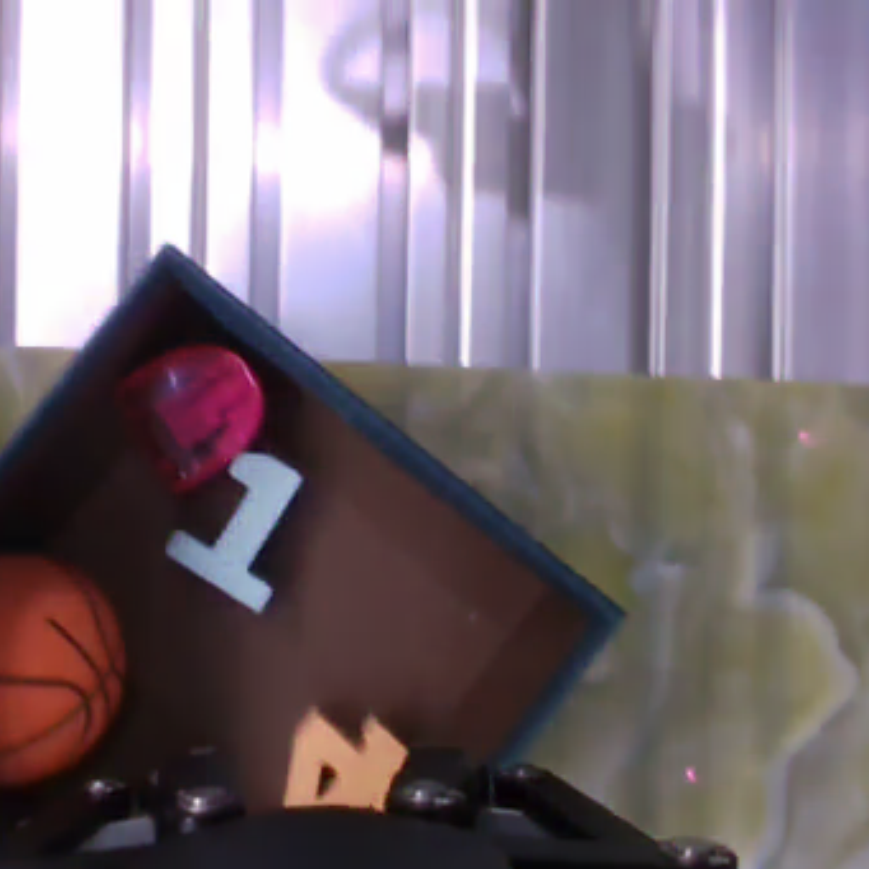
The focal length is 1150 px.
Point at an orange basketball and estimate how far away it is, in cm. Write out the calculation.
Pixel: (49, 646)
Opposite edges: (44, 560), (52, 774)
Apparent size = √((52 - 44)² + (774 - 560)²) = 214 px
Actual size ≈ 5.4 cm
Distance from the camera = focal length · actual size / apparent size = 1150 · 5.4 / 214 = 29.0 cm
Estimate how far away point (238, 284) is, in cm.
35.4
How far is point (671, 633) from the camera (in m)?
0.35
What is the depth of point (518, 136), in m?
0.36
